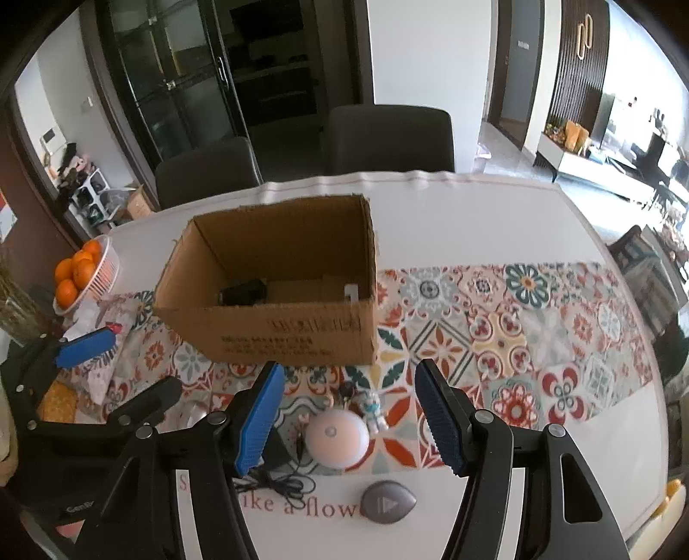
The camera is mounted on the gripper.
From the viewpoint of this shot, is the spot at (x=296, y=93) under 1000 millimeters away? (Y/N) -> N
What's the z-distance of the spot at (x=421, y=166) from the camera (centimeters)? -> Estimated at 68.6 centimeters.
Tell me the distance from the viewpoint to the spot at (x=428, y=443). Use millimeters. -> I'd say 271 millimeters.
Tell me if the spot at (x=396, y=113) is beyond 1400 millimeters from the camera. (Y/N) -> N
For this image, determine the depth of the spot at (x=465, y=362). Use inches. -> About 12.7 inches from the camera.
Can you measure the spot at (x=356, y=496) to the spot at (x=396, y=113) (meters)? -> They're about 0.841 meters apart.
